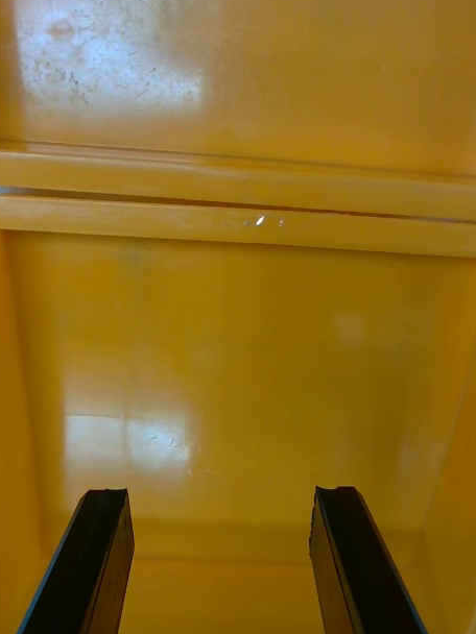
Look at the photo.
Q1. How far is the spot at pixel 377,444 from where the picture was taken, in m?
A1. 0.299

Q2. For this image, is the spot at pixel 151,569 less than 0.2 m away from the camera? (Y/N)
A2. N

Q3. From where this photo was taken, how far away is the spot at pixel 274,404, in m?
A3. 0.285

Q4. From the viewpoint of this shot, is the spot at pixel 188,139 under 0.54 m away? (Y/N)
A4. Y

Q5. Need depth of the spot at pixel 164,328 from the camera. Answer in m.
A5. 0.262

